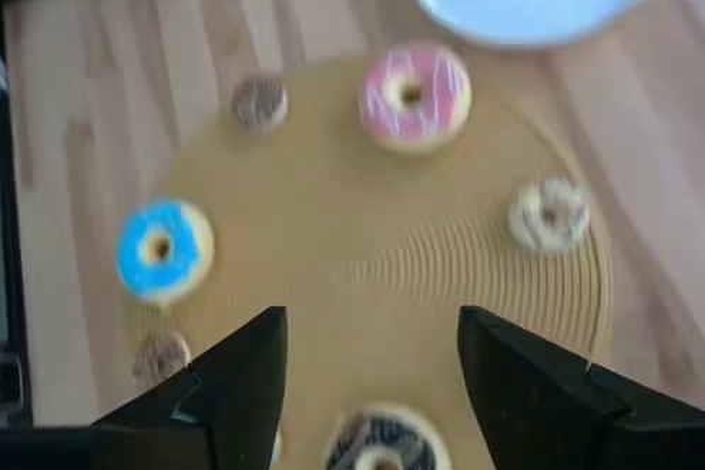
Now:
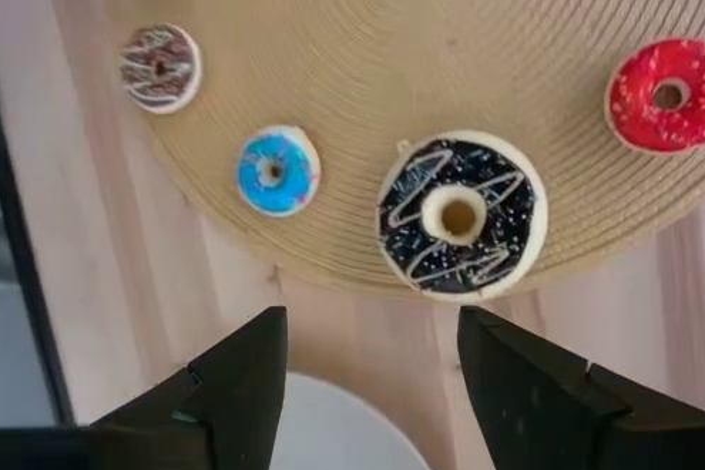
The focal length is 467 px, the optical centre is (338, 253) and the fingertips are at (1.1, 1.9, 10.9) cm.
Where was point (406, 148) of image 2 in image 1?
[341, 418]
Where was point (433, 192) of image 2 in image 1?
[364, 452]
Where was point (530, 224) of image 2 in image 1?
out of view
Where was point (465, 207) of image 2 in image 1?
[389, 463]
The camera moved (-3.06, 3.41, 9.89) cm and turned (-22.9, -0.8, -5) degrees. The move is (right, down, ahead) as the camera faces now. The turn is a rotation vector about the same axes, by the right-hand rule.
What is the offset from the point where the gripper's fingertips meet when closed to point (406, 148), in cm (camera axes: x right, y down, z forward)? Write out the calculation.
Same point in image 1: (341, 418)
Lens distortion: small
Without the rotation = (341, 418) rotated by (22.9, 0.8, 5) degrees = (342, 225)
Disparity in y = 225 - 148 = 77 px
Pixels from centre = 225 - 253 = -28 px
Depth = (focal length * move down - pixels from centre * move ahead) / disparity = (467 * 3.41 - (-28) * 9.89) / 77 = (1592.47 - (-276.92)) / 77 = 1869.39 / 77 = 24.3 cm
Right of the camera = (x - centre x) * depth / focal length = (406 - 338) * 24.3 / 467 = 3.5 cm
Down from the camera = (y - centre y) * depth / focal length = (148 - 253) * 24.3 / 467 = -5.5 cm
Offset = (right, down, depth) - fingertips = (3.5, -5.5, 24.3) - (1.1, 1.9, 10.9) = (2.4, -7.4, 13.4) cm
Would closing now pinch that exact spot? no
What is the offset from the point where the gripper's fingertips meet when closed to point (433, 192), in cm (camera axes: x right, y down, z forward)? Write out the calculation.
Same point in image 1: (364, 452)
Lens distortion: small
Without the rotation = (364, 452) rotated by (22.9, 0.8, 5) degrees = (360, 256)
Disparity in x = 360 - 433 = -73 px
Pixels from centre = 360 - 338 = 22 px
Depth = (focal length * move right - pixels from centre * move ahead) / disparity = (467 * (-3.06) - 22 * 9.89) / (-73) = (-1429.02 - 217.58) / (-73) = -1646.6 / (-73) = 22.6 cm
Right of the camera = (x - centre x) * depth / focal length = (433 - 338) * 22.6 / 467 = 4.6 cm
Down from the camera = (y - centre y) * depth / focal length = (192 - 253) * 22.6 / 467 = -3.0 cm
Offset = (right, down, depth) - fingertips = (4.6, -3.0, 22.6) - (1.1, 1.9, 10.9) = (3.5, -4.9, 11.7) cm
Would closing now pinch that exact spot? no
